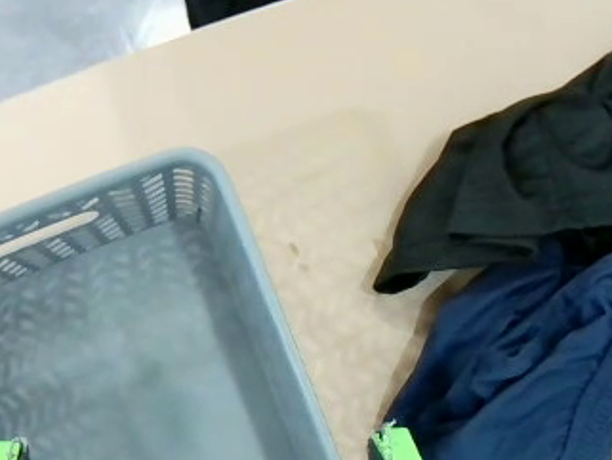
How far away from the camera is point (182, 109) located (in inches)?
18.29

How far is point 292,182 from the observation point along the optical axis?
46.8cm

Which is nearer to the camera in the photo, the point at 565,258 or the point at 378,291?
the point at 565,258

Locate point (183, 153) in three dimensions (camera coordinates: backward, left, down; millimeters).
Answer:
(-334, 59, -38)

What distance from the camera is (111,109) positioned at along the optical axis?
0.458 meters

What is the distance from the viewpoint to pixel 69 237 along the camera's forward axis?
0.394m

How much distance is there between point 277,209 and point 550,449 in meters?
0.234

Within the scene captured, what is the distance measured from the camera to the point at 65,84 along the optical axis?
1.494ft

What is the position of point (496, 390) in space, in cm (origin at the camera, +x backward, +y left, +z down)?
(-38.3, -11.2, 9.1)

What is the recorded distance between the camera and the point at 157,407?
0.430m

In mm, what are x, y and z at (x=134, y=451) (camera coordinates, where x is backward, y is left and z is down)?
(-424, 110, 144)

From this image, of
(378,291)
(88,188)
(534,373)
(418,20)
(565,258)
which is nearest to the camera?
(88,188)

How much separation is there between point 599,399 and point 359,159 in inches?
8.85

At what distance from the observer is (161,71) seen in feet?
1.530

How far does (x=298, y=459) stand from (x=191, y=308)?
0.122 metres

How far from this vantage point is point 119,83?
1.513 ft

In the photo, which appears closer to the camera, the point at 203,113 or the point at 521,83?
the point at 203,113

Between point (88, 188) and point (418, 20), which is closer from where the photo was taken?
point (88, 188)

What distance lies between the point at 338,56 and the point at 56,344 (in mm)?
279

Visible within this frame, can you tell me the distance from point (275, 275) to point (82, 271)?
128mm

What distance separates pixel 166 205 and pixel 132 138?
0.073 metres

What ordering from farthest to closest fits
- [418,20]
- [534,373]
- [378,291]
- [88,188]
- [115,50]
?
[115,50], [418,20], [378,291], [534,373], [88,188]

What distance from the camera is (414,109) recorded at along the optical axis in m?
0.487
